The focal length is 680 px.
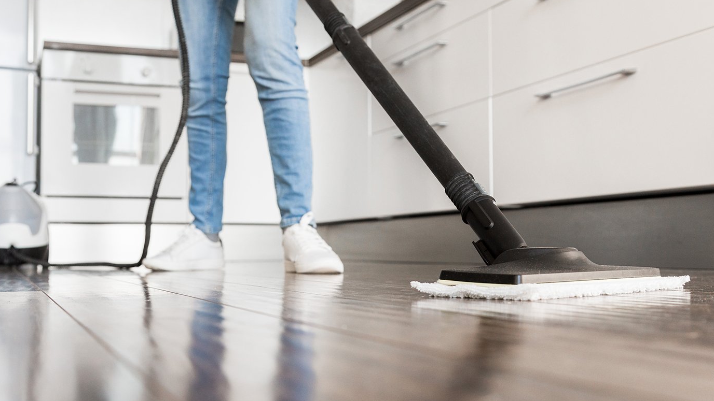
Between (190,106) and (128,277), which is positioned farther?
(190,106)

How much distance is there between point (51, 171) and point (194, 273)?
1643mm

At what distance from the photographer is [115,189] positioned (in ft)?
9.15

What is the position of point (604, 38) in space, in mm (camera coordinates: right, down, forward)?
(588, -386, 1622)

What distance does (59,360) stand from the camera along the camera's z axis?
0.95 feet

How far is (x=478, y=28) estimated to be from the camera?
2047mm

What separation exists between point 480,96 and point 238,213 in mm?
1372

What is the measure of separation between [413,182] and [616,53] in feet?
2.93

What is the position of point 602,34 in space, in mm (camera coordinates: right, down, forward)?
(585, -396, 1629)

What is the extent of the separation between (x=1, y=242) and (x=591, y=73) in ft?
5.99

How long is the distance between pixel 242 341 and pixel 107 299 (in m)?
0.37

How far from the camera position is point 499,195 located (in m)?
1.96

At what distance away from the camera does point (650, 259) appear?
1.53 m

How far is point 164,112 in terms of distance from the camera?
9.43ft

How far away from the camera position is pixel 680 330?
1.29ft

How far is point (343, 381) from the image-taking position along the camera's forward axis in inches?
9.3

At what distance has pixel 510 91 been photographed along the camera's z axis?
1.92 m

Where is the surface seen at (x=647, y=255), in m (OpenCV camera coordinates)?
(0.65, 0.12, 1.54)

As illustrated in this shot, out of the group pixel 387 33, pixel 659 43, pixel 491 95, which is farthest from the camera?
pixel 387 33

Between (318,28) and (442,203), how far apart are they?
2082mm

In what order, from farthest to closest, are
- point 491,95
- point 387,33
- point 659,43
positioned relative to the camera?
point 387,33
point 491,95
point 659,43

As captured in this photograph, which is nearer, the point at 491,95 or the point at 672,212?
the point at 672,212

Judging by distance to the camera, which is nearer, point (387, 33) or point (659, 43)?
point (659, 43)
